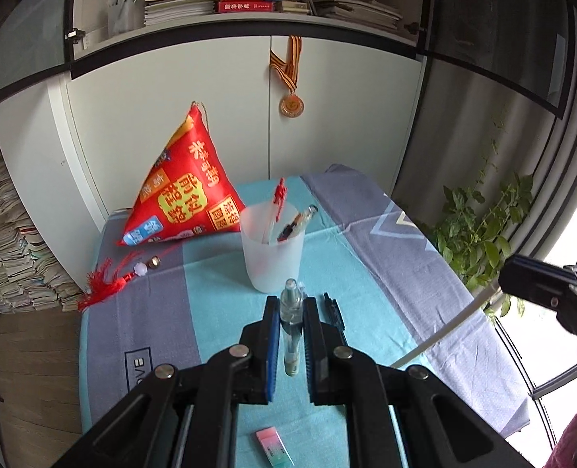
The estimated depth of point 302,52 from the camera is 19 in.
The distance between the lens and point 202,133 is 12 in.
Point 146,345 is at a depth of 9 in.
